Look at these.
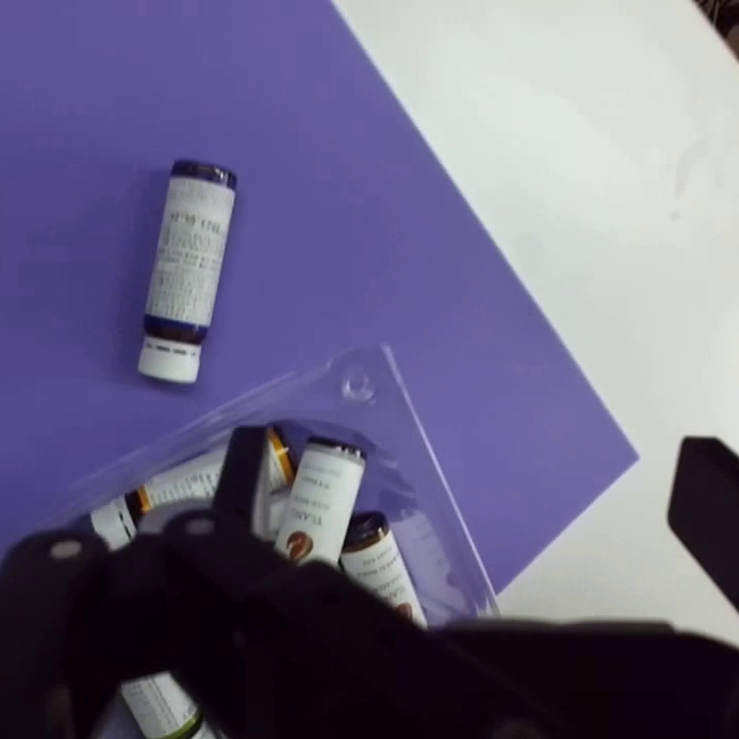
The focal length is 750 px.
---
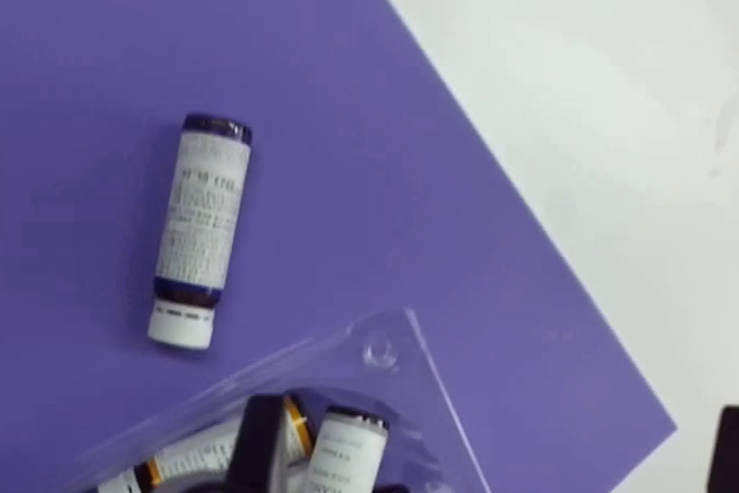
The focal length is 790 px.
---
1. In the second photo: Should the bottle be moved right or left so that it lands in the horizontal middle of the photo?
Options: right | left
right
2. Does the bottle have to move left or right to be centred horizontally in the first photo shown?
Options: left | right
right
